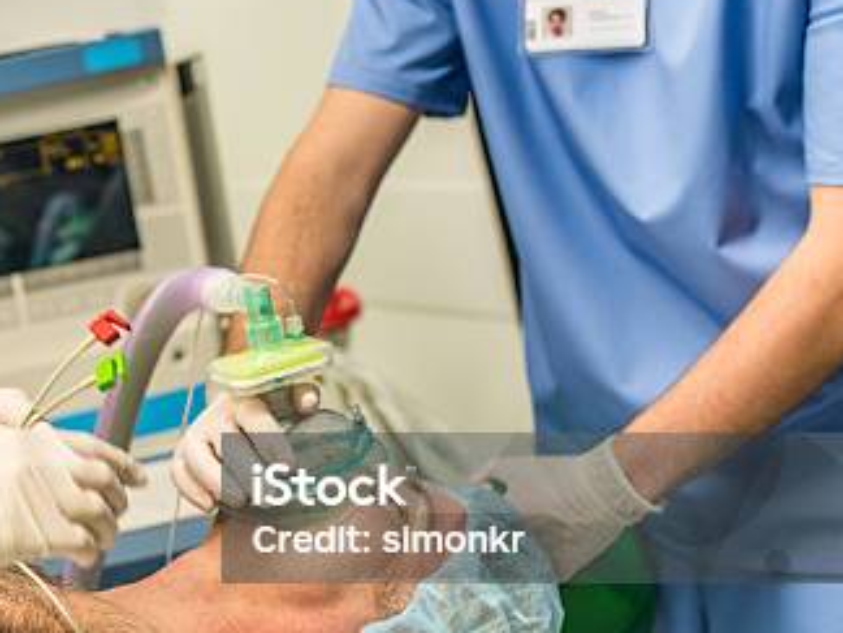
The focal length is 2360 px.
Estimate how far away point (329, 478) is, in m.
1.614
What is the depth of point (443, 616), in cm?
166.5
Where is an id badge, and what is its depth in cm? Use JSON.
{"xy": [586, 11], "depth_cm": 187.2}
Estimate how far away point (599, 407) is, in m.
1.964
